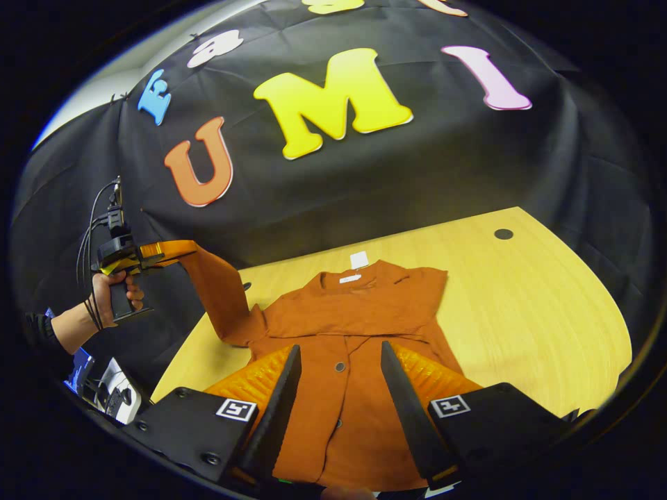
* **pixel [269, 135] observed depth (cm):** 53.7
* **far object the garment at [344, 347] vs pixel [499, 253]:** pixel [499, 253]
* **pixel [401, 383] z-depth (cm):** 8.9
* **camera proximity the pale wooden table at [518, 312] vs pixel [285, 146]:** pale wooden table at [518, 312]
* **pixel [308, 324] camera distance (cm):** 46.9
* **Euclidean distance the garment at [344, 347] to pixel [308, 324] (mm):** 117
